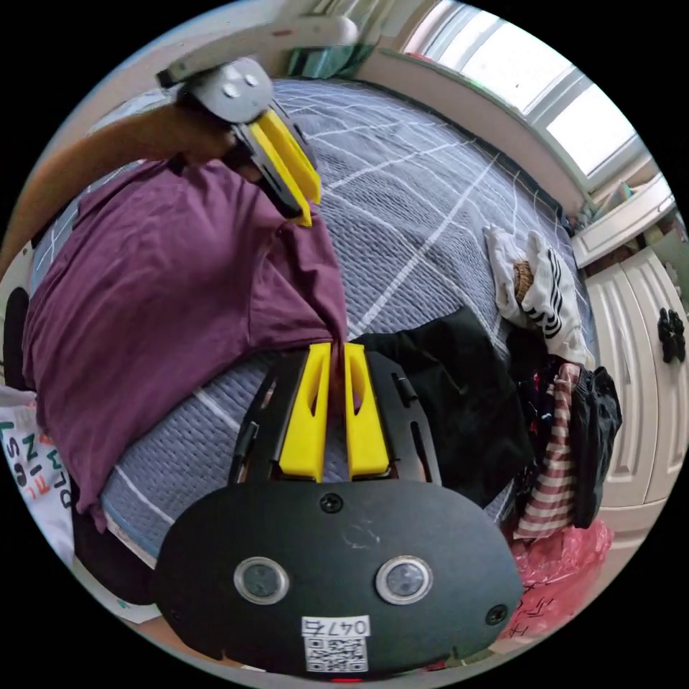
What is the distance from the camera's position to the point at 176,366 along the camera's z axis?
0.166 meters

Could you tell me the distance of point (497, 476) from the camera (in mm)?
204

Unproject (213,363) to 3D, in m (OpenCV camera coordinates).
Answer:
(-0.131, 0.014, 0.179)

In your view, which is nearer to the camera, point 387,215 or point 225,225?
point 225,225

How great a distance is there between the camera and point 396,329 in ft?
0.792

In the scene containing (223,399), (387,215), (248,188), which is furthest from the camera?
(387,215)

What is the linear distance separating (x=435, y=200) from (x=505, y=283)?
22.4 centimetres

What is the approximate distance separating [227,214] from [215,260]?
84 millimetres

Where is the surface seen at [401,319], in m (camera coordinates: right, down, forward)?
(0.073, -0.037, 0.247)

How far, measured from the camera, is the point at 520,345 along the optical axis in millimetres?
281

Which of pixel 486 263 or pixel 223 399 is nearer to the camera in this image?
pixel 223 399

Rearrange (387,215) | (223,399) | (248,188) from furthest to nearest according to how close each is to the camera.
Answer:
(387,215)
(248,188)
(223,399)

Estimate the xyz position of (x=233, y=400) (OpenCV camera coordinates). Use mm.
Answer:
(-112, 52, 184)

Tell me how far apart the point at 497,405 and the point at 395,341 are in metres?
0.179

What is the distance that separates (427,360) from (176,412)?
271 millimetres

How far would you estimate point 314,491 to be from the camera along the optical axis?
0.048 m

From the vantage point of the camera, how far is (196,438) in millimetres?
164

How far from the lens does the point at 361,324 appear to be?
0.763ft

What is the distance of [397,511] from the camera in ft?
0.139

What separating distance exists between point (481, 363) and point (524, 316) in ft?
0.651

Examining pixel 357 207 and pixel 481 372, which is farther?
pixel 357 207

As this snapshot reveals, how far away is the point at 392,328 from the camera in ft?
0.790

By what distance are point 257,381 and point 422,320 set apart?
0.702 ft
